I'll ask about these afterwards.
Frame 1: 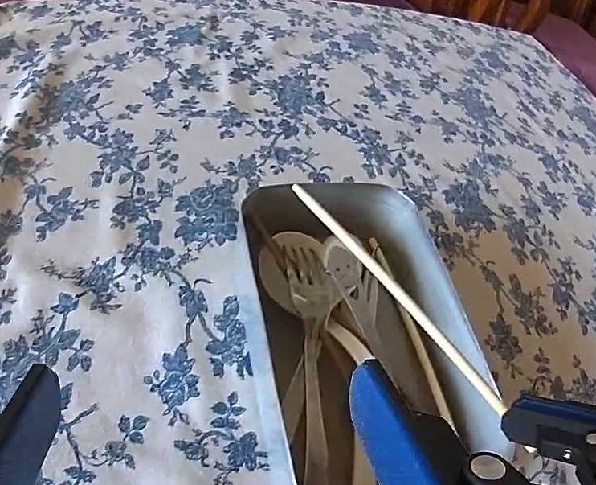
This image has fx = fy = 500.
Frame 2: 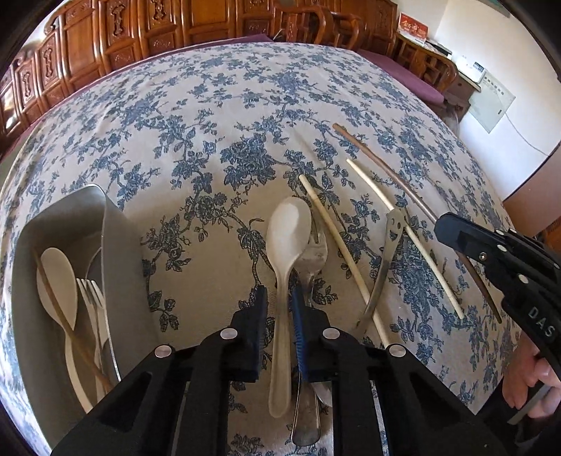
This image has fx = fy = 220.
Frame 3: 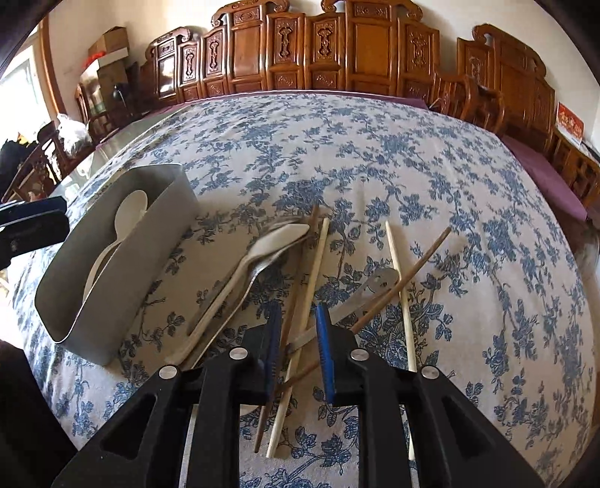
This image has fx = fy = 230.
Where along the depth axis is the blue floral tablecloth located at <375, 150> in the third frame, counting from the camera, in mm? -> 295 millimeters.
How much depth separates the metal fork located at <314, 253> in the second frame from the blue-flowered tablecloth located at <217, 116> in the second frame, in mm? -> 78 millimeters.
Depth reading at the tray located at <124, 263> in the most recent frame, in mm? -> 144 millimeters.
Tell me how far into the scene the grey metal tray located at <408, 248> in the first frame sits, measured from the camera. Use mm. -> 345 millimeters.
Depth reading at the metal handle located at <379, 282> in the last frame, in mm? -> 167 millimeters.
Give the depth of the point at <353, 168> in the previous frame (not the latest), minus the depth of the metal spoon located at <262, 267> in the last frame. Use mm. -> 30 millimeters.
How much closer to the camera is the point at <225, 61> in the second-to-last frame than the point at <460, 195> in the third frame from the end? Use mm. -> 142 millimeters.
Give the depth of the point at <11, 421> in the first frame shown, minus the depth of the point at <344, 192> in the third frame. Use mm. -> -150 millimeters.
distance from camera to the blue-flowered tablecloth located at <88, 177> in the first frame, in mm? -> 373 millimeters.
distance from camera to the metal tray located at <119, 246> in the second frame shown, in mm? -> 104 millimeters.
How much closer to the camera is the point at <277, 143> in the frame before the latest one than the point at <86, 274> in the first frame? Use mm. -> 112 millimeters.
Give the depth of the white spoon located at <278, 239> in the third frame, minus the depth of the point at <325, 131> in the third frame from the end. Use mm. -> -294 millimeters.
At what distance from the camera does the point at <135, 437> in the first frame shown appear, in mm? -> 247 millimeters.
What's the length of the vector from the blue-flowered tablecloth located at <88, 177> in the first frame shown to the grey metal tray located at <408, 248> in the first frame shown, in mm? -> 255 millimeters.
